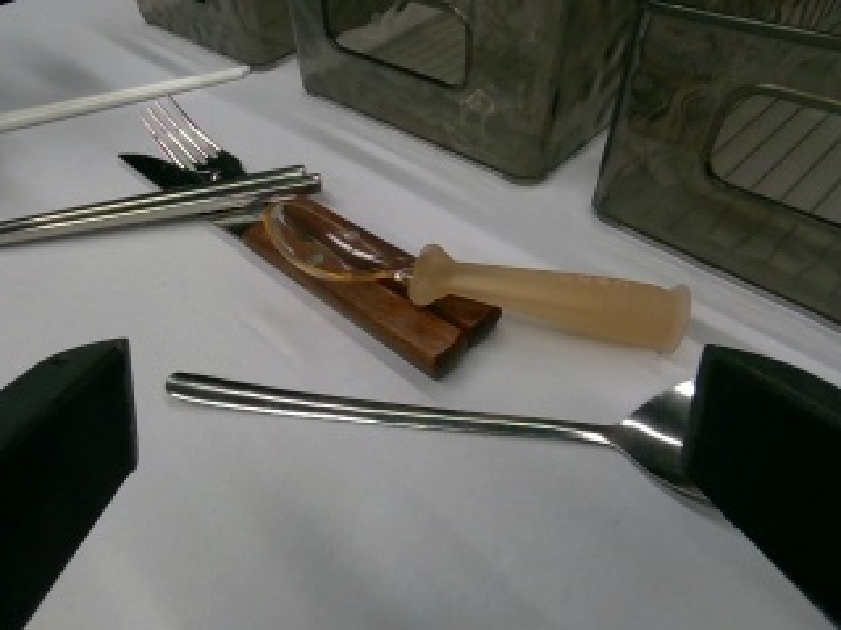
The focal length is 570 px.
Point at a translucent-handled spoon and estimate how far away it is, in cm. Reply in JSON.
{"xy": [613, 308], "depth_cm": 16.4}
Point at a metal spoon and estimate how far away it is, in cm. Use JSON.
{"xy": [645, 437], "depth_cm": 15.1}
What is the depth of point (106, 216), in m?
0.237
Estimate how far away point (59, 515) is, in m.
0.069
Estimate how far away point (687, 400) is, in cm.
15.1
